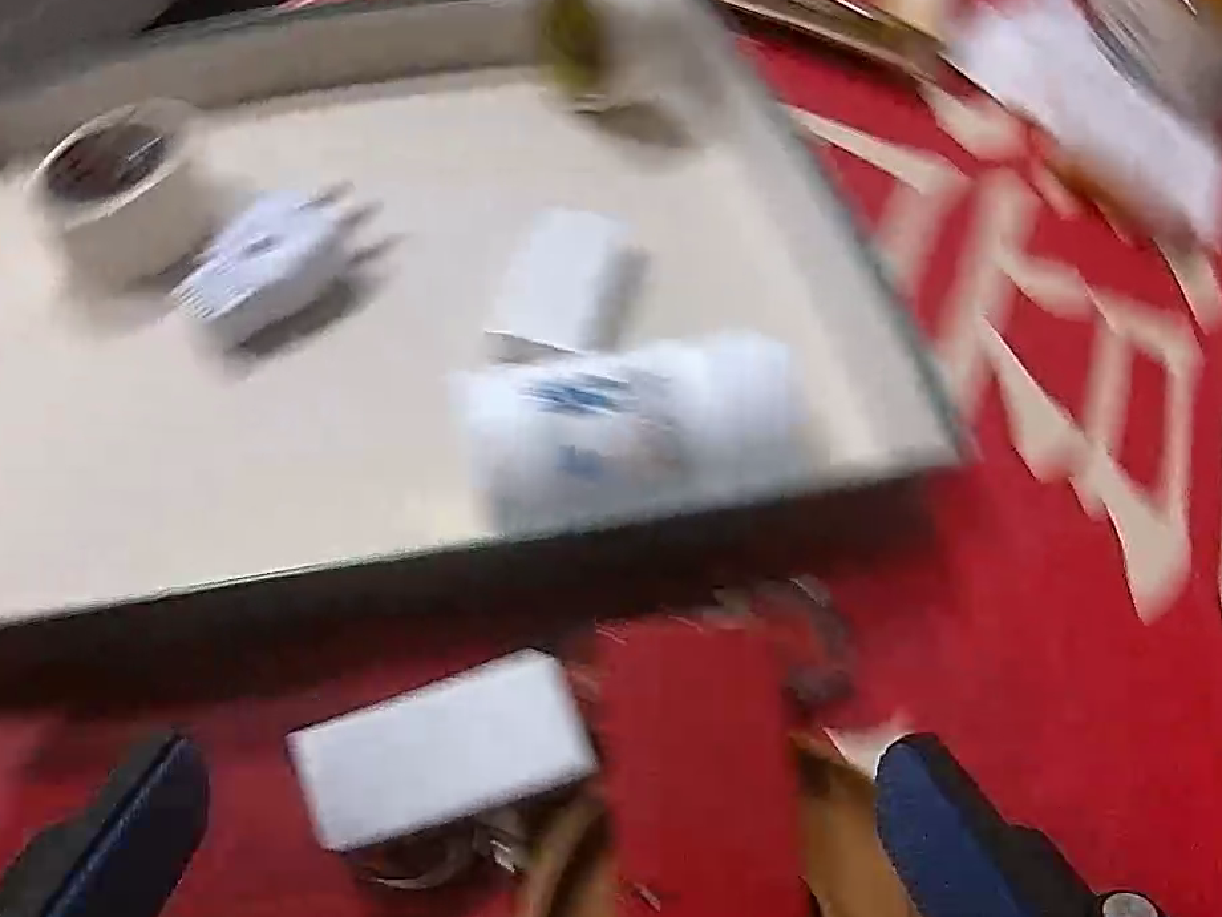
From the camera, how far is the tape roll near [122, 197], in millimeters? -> Around 187 mm.
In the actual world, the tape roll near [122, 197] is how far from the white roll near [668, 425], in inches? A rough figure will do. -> Around 6 in.
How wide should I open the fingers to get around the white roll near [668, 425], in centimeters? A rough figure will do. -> Around 3 cm.
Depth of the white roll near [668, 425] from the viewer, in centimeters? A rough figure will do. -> Around 15 cm.
